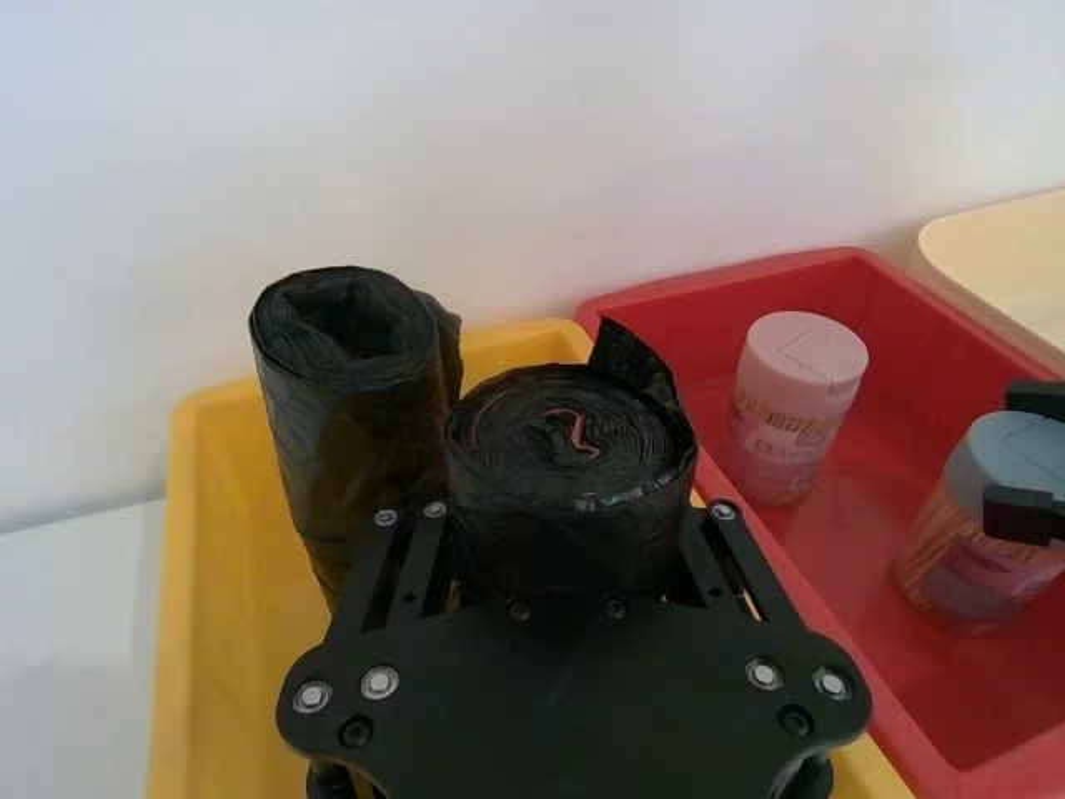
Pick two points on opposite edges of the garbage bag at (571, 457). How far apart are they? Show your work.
True span ≈ 4.9 cm
Opposite edges: (446, 460), (696, 456)
Span in the image = √((696 - 446)² + (460 - 456)²) = 250 px
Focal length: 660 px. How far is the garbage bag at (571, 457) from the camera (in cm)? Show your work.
Distance from the camera = focal length · true span / span in the image = 660 · 4.9 / 250 = 12.9 cm
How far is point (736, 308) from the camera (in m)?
0.362
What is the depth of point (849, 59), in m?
0.302
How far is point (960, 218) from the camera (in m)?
0.397
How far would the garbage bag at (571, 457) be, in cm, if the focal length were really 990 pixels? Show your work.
Distance from the camera = focal length · true span / span in the image = 990 · 4.9 / 250 = 19.4 cm
